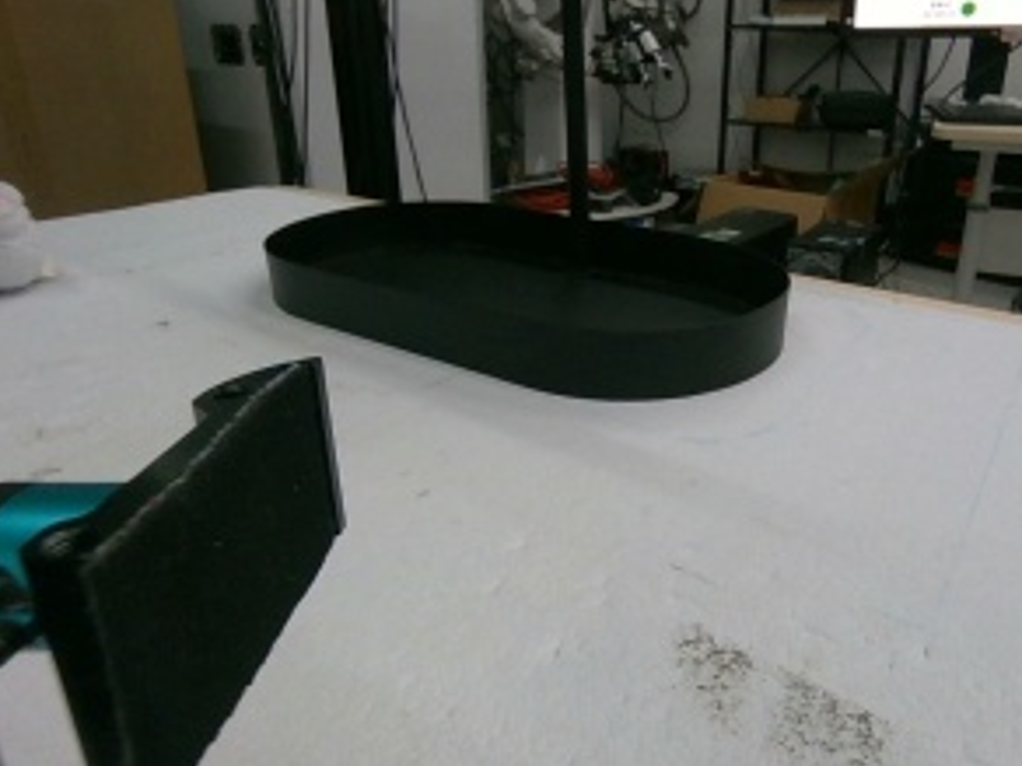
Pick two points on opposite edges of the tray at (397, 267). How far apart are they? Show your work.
Actual size ≈ 25.5 cm
Edge pixels: (268, 258), (783, 340)
Apparent size = sqrt((783 - 268)^2 + (340 - 258)^2) = 521 px
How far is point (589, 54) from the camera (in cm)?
298.6
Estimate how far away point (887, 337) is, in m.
0.367
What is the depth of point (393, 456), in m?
0.262
